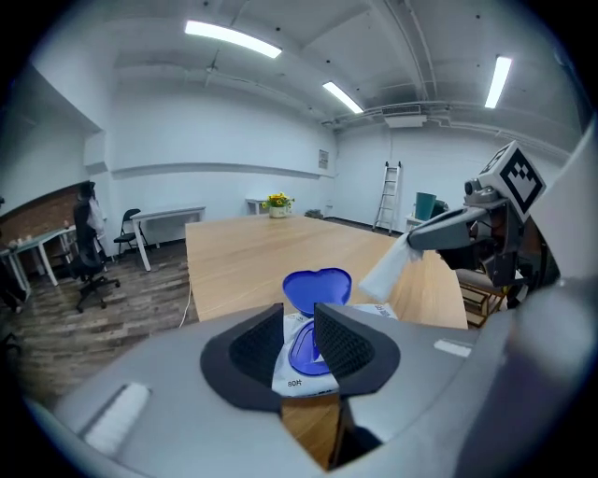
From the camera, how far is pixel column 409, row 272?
Approximately 0.33 metres.
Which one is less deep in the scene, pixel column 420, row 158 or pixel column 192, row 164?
Pixel column 192, row 164.
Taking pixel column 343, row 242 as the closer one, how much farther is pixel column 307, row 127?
Approximately 2.72 metres.
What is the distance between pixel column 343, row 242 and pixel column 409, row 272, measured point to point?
Approximately 0.27 metres.
